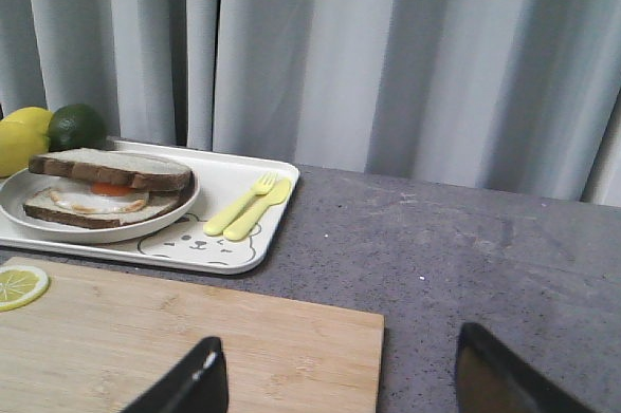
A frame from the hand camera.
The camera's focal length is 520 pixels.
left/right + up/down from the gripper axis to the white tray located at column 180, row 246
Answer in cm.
It's 16 centimeters to the left and 13 centimeters down in the gripper's frame.

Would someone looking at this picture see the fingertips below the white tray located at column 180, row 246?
Yes.

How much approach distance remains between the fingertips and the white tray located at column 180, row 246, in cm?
Roughly 38 centimeters ahead of the tips.

